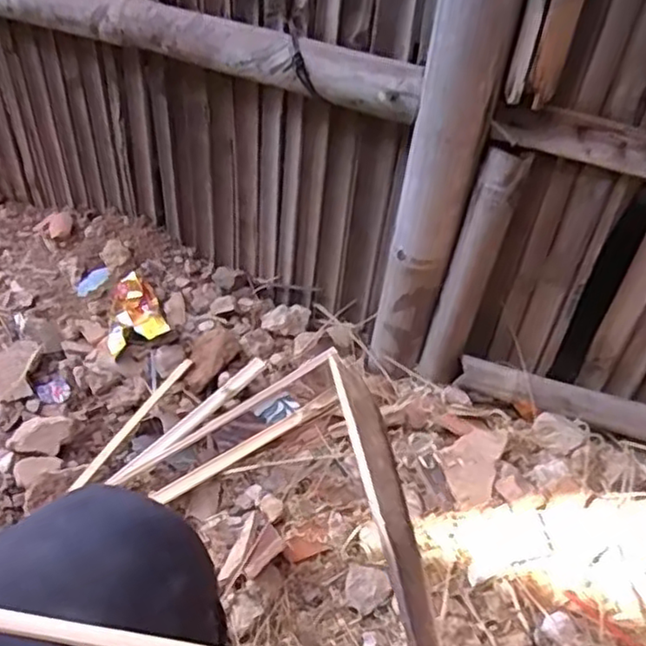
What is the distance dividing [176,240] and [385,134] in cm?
38.6

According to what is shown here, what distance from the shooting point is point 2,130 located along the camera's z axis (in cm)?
116.8

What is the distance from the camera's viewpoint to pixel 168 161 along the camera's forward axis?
1051 mm

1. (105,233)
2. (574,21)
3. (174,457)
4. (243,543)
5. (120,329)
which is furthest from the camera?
(105,233)

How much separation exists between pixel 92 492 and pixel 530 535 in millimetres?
588

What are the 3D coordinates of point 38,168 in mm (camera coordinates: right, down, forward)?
(-516, -276, 1193)

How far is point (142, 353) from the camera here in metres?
0.965

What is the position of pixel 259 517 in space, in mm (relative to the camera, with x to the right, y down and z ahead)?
(-82, 249, 825)

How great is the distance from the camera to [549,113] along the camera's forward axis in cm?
78.8

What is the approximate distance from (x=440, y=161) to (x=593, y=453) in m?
0.408

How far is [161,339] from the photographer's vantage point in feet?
3.200

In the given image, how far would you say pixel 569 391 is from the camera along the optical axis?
0.919 meters

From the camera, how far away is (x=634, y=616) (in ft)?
2.570

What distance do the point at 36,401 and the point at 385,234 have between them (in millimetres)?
542

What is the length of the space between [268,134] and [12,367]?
485 millimetres

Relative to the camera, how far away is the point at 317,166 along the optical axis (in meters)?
0.945

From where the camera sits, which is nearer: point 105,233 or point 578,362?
point 578,362

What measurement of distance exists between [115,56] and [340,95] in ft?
1.173

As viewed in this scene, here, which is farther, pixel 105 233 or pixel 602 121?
pixel 105 233

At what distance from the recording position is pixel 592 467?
0.880 m

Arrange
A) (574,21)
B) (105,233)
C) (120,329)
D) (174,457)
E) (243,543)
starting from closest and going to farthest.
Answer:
(574,21) < (243,543) < (174,457) < (120,329) < (105,233)

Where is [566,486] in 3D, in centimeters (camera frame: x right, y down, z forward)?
(29.1, 20.5, 86.2)

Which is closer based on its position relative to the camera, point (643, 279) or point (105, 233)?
point (643, 279)
